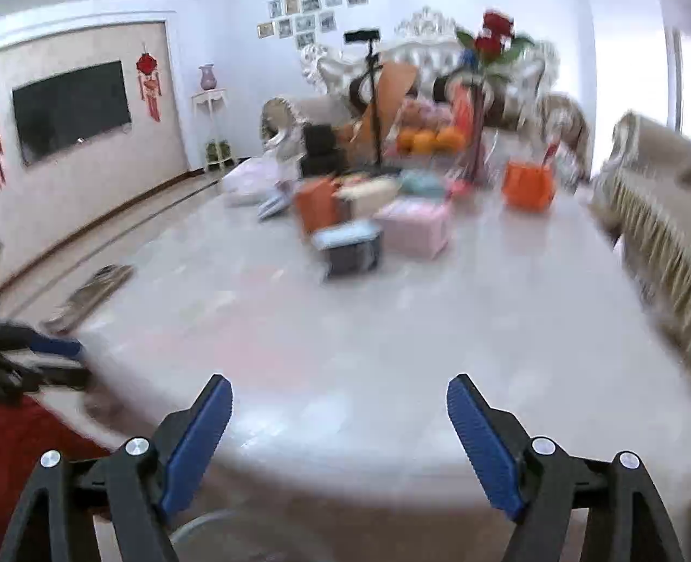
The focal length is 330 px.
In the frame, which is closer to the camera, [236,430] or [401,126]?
[236,430]

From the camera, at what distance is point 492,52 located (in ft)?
1.46

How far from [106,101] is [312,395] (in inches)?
136.68

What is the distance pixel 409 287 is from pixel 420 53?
2.09 m

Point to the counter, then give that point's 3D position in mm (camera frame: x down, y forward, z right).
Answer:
(390,326), at (38, 275, 38)

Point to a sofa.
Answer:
(688,239)

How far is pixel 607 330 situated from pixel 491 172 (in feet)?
1.48

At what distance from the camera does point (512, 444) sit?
7.2cm

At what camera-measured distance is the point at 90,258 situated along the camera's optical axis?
1.93m

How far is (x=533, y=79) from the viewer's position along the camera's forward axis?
1.48 m

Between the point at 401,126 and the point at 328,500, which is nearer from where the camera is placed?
the point at 328,500

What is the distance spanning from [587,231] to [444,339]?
36.0 cm

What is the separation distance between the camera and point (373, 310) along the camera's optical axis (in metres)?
0.30

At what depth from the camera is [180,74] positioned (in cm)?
279.9

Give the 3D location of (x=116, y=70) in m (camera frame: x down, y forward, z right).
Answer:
(-2.071, 2.160, -2.201)

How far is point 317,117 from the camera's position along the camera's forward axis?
174.4 centimetres

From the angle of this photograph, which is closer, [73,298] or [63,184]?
[73,298]

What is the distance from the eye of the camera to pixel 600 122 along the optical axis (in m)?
1.82

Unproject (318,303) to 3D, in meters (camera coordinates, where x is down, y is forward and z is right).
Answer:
(0.021, 0.312, -0.025)
